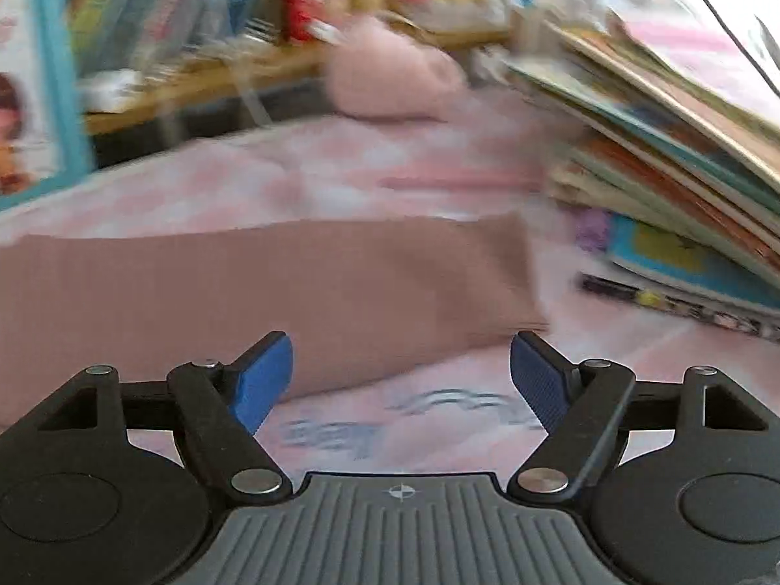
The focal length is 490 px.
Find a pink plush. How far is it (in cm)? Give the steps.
Location: (380, 73)
Opposite edges: (328, 50), (446, 109)
Size in pixels = √((446 - 328)² + (109 - 50)²) = 132 px
Physical size ≈ 10.5 cm
Distance from the camera = focal length × physical size / size in pixels = 490 × 10.5 / 132 = 39.0 cm
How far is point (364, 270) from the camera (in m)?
0.232
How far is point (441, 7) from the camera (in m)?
0.450
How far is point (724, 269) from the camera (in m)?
0.200
